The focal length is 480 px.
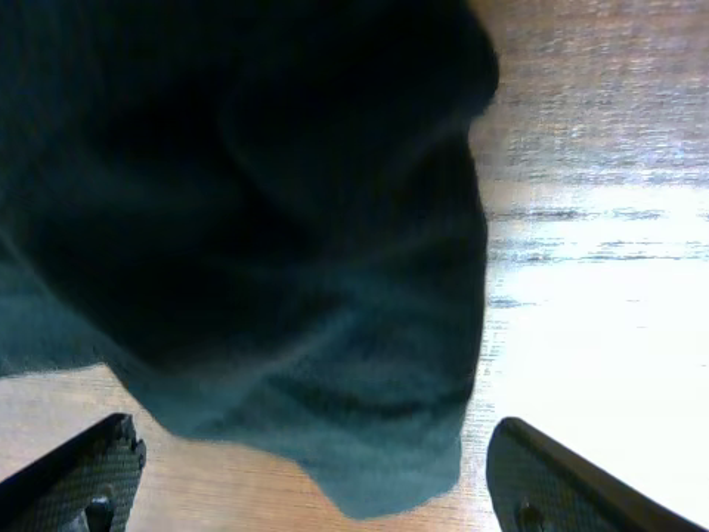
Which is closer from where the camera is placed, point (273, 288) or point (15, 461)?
point (273, 288)

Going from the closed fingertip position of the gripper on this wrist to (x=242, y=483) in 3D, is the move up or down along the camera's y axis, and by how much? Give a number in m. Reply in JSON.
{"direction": "down", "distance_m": 0.034}

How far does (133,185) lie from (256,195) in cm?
2.1

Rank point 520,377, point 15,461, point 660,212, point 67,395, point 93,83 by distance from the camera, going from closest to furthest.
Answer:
1. point 93,83
2. point 660,212
3. point 520,377
4. point 67,395
5. point 15,461

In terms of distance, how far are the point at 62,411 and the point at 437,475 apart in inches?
4.44

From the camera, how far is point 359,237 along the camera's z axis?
80 millimetres

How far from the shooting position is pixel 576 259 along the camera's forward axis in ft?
0.327

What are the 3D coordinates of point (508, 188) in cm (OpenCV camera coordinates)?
(2.9, -1.5, 9.4)

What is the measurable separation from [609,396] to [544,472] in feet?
0.161

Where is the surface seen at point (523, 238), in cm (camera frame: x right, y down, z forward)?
(3.3, -0.5, 9.8)

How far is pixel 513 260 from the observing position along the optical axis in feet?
0.331

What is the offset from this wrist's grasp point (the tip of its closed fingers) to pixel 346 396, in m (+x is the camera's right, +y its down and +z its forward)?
(0.007, -0.008, 0.004)

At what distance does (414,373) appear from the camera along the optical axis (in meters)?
0.097

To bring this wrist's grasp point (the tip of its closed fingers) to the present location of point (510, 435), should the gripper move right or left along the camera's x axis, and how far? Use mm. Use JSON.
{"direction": "right", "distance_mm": 36}

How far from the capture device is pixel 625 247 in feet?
0.320

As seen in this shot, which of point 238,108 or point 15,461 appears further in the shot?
point 15,461

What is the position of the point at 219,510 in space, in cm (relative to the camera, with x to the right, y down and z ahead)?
(-4.5, 8.2, 15.7)

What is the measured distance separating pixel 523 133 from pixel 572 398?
0.065 m

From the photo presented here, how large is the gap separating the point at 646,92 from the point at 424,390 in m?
0.066

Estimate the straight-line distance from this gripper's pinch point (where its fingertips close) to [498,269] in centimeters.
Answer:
5.2

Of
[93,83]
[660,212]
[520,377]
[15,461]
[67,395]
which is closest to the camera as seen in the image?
[93,83]

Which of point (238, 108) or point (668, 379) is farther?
point (668, 379)

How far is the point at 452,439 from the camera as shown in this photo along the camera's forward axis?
0.368ft

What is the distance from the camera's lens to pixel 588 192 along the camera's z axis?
93mm

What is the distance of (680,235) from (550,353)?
35 millimetres

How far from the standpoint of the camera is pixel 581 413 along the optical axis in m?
0.119

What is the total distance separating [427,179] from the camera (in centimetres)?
7.8
